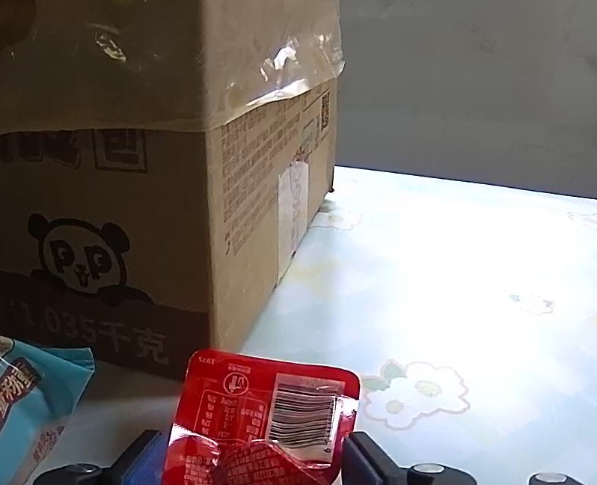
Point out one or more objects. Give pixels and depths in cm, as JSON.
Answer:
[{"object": "box", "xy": [75, 114], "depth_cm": 15.9}]

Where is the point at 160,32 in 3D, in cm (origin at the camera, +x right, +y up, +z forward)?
(-3.7, 6.0, 14.6)

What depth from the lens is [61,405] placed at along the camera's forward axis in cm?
16.5

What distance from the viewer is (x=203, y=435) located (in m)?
0.133

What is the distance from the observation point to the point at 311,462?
0.132 meters

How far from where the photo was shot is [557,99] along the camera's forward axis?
1373 mm

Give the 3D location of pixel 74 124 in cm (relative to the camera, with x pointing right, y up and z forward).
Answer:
(-6.8, 3.8, 16.0)

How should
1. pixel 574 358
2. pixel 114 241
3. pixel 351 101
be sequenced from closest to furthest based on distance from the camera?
pixel 114 241
pixel 574 358
pixel 351 101

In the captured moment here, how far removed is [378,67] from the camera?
4.601ft

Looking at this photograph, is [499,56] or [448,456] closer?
[448,456]

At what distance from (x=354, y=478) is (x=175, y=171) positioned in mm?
103

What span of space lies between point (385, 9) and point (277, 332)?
1286 millimetres

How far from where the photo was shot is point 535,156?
1456 millimetres

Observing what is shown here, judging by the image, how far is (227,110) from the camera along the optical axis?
164mm

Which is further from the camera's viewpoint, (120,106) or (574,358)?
(574,358)

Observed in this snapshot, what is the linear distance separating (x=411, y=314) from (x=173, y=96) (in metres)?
0.150

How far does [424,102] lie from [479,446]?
1.357 m

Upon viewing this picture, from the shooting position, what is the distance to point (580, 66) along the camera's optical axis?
1.321 metres
